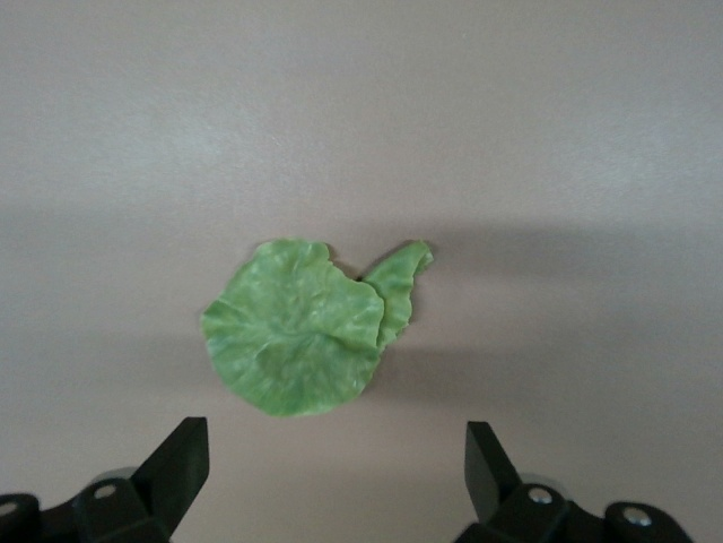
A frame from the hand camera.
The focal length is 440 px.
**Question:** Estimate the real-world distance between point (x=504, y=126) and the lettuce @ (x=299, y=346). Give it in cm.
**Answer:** 17.7 cm

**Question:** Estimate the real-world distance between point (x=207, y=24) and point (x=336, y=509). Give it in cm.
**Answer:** 30.9 cm

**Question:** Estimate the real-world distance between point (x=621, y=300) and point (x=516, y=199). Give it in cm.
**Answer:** 9.2 cm

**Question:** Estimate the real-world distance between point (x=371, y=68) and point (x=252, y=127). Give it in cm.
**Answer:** 7.5 cm

